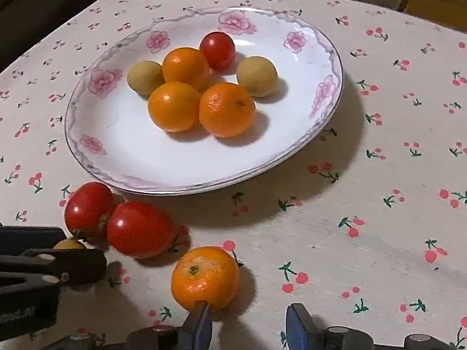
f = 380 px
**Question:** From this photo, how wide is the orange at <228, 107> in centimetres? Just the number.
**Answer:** 3.3

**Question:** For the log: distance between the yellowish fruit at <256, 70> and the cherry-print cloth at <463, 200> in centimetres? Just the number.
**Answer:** 15.2

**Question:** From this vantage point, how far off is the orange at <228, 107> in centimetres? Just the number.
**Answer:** 20.9

